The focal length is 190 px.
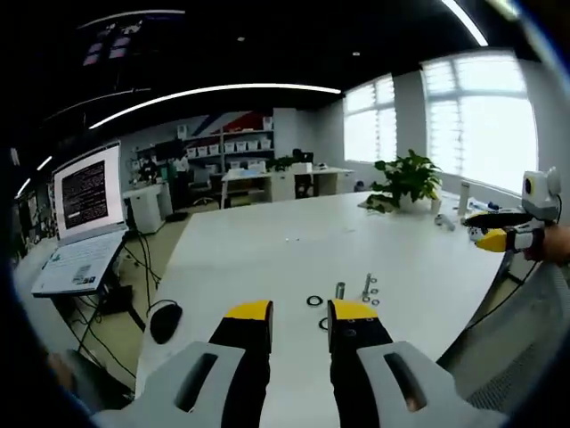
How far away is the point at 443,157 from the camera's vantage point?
1971 millimetres

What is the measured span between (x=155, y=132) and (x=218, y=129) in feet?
6.979

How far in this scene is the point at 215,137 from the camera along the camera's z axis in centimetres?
475.6

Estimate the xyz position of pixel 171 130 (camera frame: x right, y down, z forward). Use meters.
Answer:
(-3.812, -2.615, 4.260)

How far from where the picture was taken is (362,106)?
342.3 centimetres

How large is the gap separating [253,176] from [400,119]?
2.722 m

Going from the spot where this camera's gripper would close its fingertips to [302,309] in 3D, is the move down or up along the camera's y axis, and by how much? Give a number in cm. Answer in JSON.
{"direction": "down", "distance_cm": 14.9}

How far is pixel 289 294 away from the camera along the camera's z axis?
1.389 ft

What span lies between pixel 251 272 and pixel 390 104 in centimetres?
360.7

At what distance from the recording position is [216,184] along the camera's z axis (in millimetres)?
4783

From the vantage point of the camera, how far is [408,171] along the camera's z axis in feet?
3.029

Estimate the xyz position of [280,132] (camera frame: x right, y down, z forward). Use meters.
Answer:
(-0.530, -2.605, 5.332)

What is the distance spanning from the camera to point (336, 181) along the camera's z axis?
353.4 centimetres

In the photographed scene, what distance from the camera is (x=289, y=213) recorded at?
3.372 feet

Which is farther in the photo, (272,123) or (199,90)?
(272,123)

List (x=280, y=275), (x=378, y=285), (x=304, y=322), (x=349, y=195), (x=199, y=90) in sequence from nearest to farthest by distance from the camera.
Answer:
1. (x=304, y=322)
2. (x=378, y=285)
3. (x=280, y=275)
4. (x=349, y=195)
5. (x=199, y=90)

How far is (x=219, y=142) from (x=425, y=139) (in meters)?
5.068

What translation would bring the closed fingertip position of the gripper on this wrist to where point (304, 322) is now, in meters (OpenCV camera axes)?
(0.014, 0.161, 0.216)

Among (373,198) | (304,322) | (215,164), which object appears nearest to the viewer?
(304,322)

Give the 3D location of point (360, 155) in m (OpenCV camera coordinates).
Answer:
(1.377, -1.382, 3.879)

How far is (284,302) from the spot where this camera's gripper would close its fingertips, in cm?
31.0

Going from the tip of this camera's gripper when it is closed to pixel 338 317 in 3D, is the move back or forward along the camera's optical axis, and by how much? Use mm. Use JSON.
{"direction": "back", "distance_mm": 41}

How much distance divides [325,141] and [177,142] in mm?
3957

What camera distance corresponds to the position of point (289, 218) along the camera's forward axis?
0.951 meters

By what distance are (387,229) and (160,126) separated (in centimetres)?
632.5

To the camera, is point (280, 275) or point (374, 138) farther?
point (374, 138)
